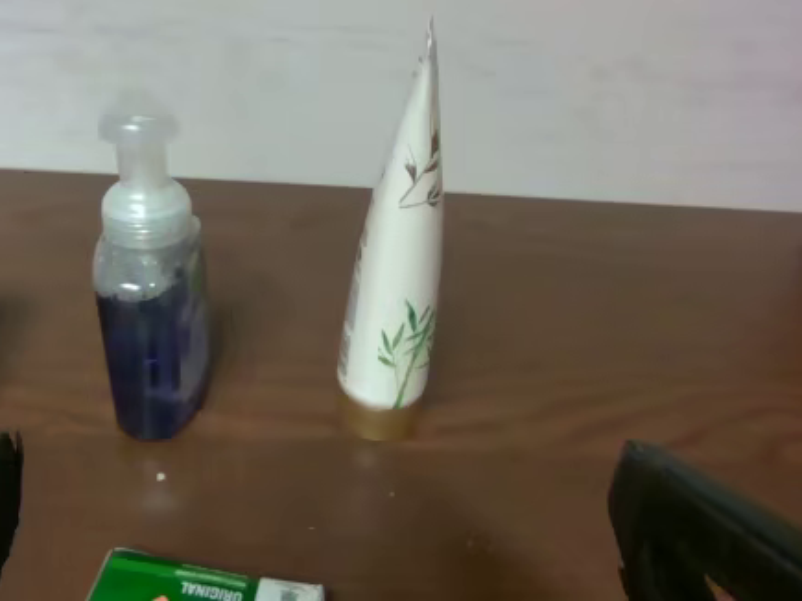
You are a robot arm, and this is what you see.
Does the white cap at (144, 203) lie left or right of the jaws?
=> left
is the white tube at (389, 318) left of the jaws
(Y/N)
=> N
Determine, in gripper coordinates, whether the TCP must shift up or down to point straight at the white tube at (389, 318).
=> down
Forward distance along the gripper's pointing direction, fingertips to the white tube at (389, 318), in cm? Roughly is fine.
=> 17
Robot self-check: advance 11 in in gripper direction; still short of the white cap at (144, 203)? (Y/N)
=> N
